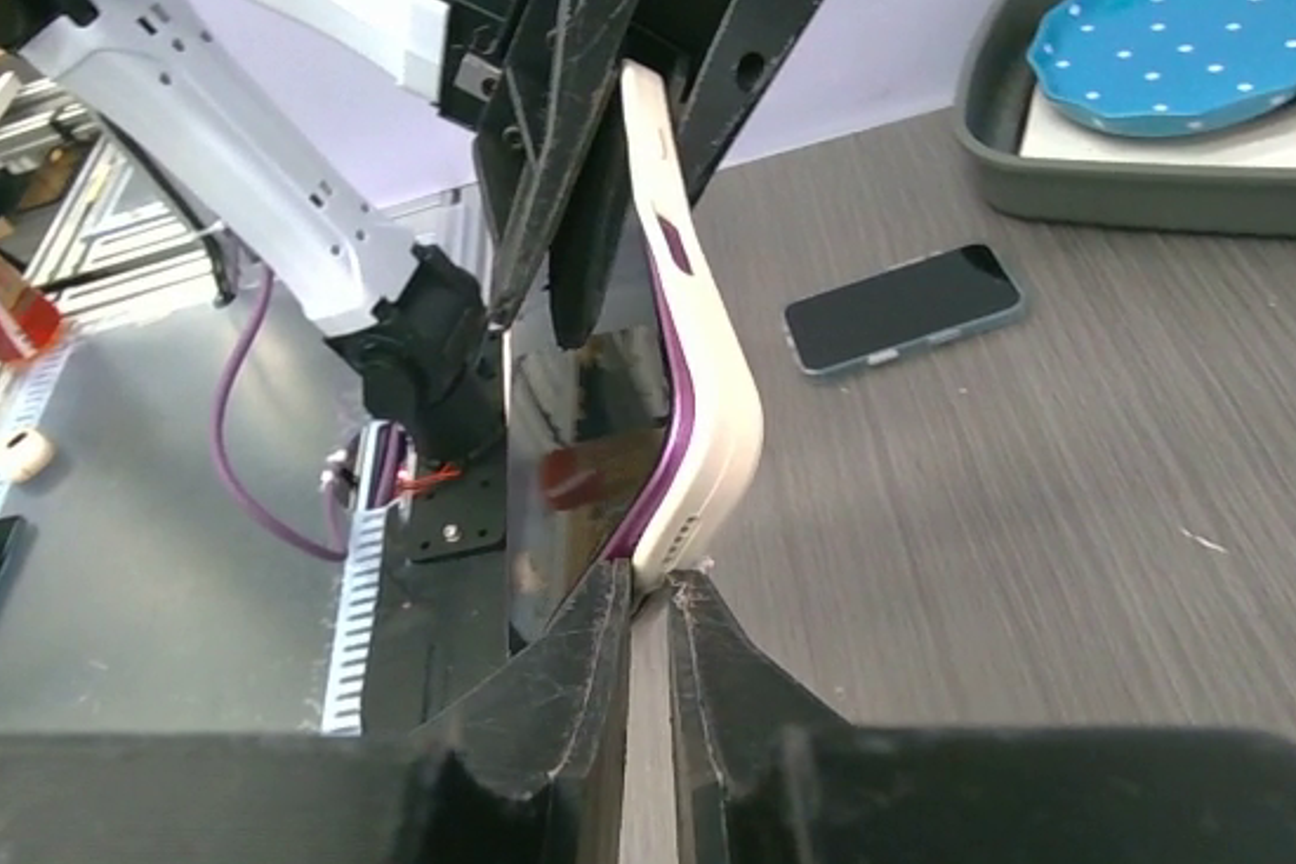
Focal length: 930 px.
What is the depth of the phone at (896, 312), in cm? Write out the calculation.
Physical size ≈ 14.8 cm
Opposite edges: (793, 345), (1009, 277)
Size in the image = √((1009 − 793)² + (345 − 277)²) = 226 px
Distance from the camera = focal length × physical size / size in the image = 930 × 14.8 / 226 = 60.9 cm
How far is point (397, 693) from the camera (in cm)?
54.4
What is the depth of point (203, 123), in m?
0.441
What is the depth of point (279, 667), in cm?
57.9
